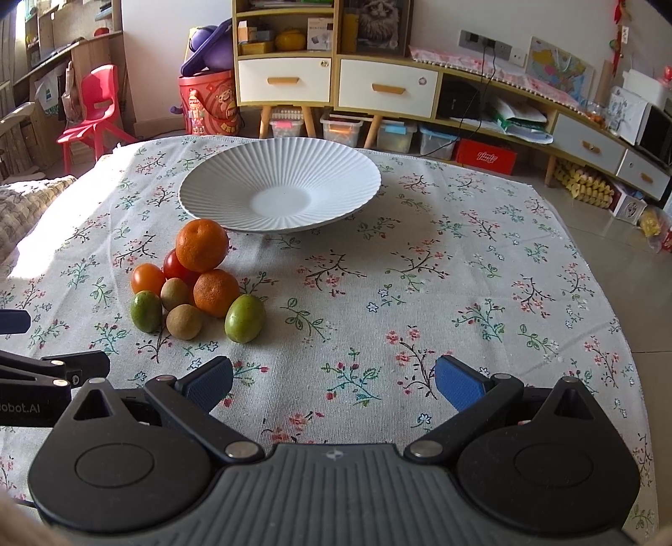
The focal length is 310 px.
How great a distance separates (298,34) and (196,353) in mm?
1285

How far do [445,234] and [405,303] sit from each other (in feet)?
0.385

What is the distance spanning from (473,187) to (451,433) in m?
0.432

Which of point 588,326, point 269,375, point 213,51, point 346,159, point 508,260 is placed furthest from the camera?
point 213,51

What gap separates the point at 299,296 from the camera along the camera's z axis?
245 millimetres

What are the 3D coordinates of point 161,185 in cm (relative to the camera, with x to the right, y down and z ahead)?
(-23.7, -13.9, 36.9)

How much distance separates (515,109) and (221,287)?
1.367m

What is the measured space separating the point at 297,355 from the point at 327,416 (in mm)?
48

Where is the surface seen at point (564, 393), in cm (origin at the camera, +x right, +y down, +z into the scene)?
(6.7, 3.1, 6.8)

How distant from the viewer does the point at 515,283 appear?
274mm

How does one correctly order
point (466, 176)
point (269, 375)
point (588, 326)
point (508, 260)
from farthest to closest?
point (466, 176), point (508, 260), point (588, 326), point (269, 375)

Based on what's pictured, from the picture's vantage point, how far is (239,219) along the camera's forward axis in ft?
0.922

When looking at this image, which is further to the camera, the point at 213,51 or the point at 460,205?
the point at 213,51

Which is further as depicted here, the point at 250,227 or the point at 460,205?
the point at 460,205

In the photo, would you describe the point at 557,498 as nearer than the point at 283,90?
Yes

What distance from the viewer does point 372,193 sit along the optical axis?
0.916ft

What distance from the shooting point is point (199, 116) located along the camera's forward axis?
1081 mm

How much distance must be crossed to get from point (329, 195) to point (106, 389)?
28.9 centimetres

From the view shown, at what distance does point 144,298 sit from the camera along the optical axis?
20.1 cm

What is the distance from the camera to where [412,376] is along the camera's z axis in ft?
0.673

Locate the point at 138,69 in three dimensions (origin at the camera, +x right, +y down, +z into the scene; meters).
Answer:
(-1.036, -1.145, 1.114)

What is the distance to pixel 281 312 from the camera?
232mm

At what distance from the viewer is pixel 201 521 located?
0.035 m
